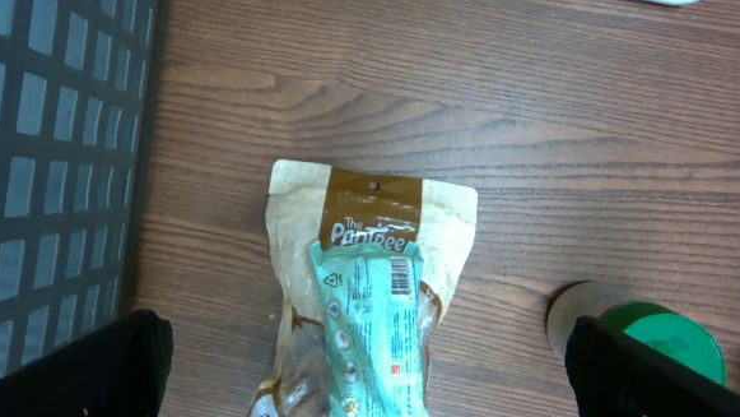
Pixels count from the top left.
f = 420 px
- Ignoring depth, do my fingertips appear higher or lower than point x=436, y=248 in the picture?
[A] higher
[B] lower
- B
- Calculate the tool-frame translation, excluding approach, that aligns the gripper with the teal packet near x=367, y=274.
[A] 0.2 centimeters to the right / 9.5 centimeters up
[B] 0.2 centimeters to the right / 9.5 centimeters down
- B
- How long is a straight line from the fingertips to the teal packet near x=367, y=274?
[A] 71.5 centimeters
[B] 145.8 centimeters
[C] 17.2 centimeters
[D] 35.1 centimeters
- C
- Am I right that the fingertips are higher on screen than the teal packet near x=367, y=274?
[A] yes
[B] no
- B
